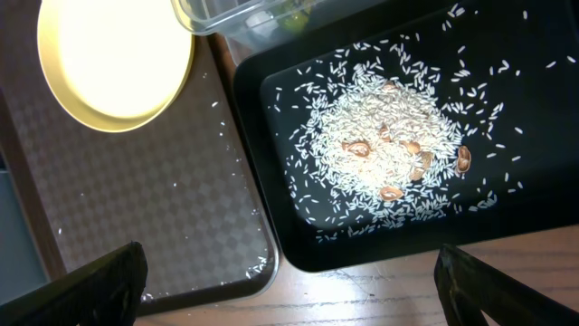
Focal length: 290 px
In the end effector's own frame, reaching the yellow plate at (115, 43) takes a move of 7.2 in left, 2.2 in up and 10.2 in forward.
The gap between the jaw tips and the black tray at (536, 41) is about 10.1 in.
